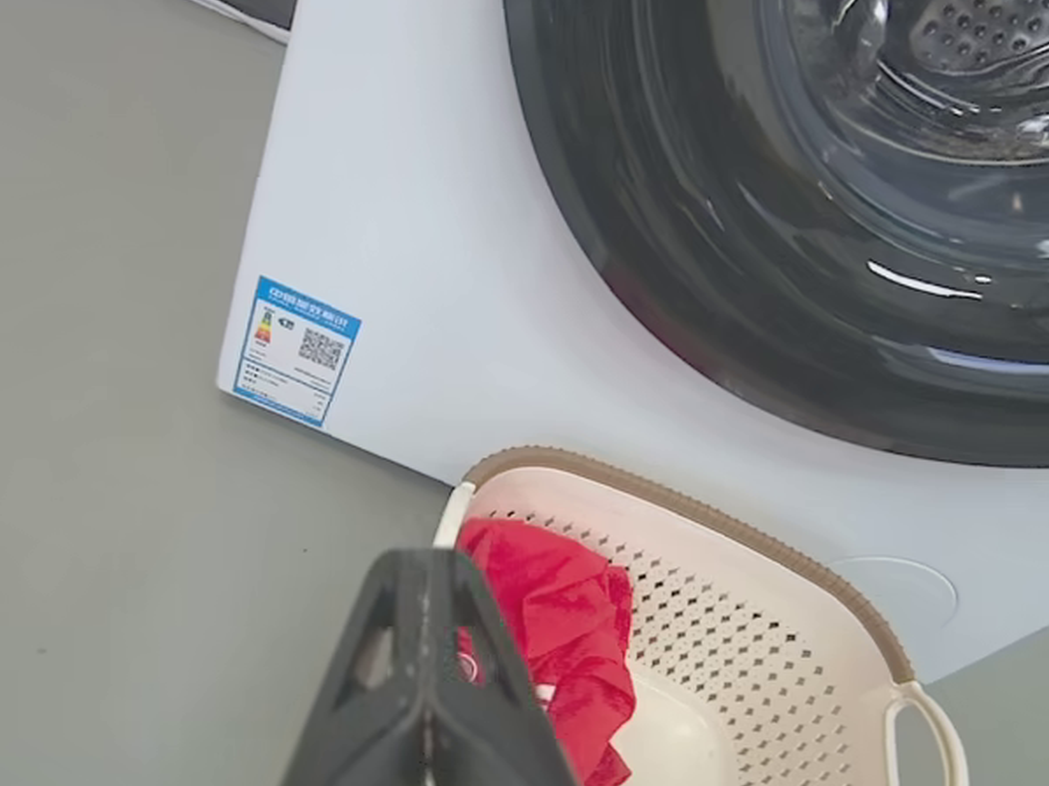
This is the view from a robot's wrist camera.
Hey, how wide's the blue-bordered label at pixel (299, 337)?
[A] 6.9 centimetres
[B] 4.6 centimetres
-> [A] 6.9 centimetres
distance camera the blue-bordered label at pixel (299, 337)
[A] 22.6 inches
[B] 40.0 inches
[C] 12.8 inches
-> [A] 22.6 inches
